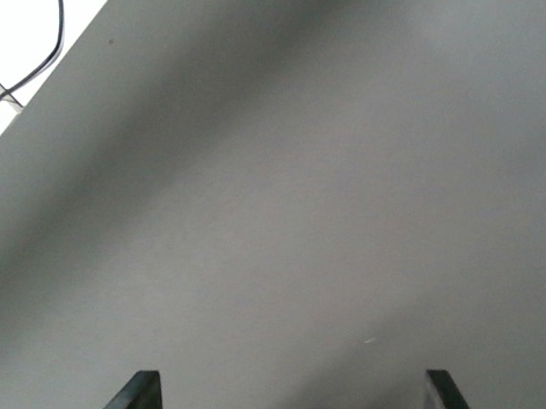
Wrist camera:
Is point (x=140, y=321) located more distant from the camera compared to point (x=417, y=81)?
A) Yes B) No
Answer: A) Yes
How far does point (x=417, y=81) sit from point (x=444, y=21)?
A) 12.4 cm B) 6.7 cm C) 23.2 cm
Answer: B) 6.7 cm
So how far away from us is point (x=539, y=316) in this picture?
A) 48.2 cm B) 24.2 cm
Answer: A) 48.2 cm
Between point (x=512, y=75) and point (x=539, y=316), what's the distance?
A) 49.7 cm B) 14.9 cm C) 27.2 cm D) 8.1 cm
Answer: C) 27.2 cm
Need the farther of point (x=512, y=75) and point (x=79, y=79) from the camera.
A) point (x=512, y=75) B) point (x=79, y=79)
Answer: B) point (x=79, y=79)
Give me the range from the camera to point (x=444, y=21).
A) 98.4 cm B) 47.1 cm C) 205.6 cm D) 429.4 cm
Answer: B) 47.1 cm
